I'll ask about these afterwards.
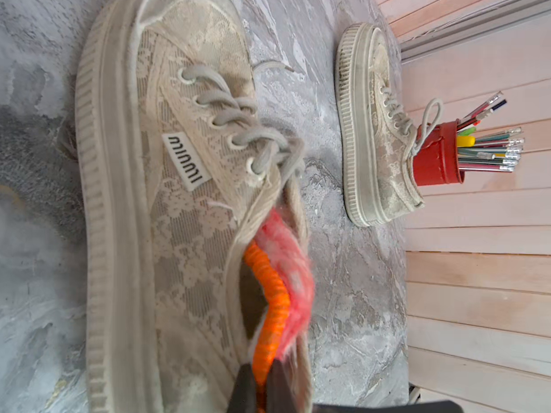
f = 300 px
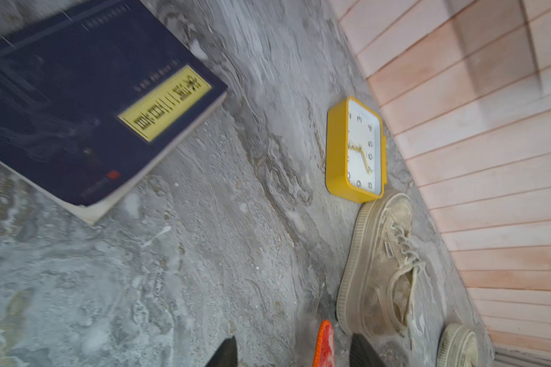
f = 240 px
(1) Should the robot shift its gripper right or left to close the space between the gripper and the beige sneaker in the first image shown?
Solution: right
